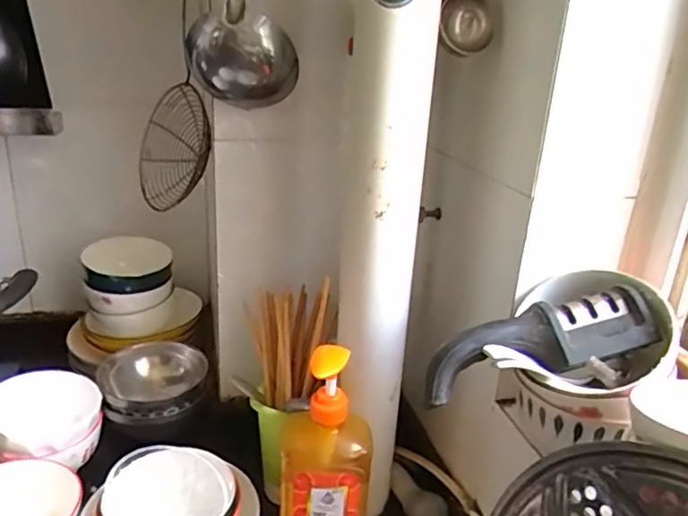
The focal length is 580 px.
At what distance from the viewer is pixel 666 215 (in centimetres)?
53.2

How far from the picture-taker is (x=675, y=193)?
0.52 metres

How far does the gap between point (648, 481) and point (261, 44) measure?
1.694 ft

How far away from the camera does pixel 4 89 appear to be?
100.1 cm

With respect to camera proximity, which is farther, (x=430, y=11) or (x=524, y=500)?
(x=430, y=11)

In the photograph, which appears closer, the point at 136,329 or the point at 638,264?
the point at 638,264

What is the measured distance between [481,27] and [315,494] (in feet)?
1.56

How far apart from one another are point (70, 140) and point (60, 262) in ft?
0.75

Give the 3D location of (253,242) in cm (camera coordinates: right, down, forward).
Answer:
(-14.8, -2.6, 95.7)

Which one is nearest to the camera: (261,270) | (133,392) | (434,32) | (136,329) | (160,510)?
(434,32)

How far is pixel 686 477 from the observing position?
0.35 m

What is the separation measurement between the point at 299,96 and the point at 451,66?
1.089ft

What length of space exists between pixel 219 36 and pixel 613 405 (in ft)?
1.72

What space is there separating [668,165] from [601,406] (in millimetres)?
231

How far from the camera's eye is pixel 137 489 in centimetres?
64.8

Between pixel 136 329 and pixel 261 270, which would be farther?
pixel 261 270

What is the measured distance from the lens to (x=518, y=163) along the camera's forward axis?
1.855 ft

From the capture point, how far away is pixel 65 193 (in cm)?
109.4

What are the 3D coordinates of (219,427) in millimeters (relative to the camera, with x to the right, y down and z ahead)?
(-176, 241, 827)

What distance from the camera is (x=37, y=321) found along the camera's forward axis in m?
1.03

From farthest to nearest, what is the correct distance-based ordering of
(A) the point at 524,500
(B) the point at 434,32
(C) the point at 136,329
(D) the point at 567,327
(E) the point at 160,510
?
1. (C) the point at 136,329
2. (E) the point at 160,510
3. (B) the point at 434,32
4. (D) the point at 567,327
5. (A) the point at 524,500

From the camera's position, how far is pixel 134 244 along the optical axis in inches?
36.50

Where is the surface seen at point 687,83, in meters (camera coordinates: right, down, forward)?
(0.277, -0.141, 0.470)
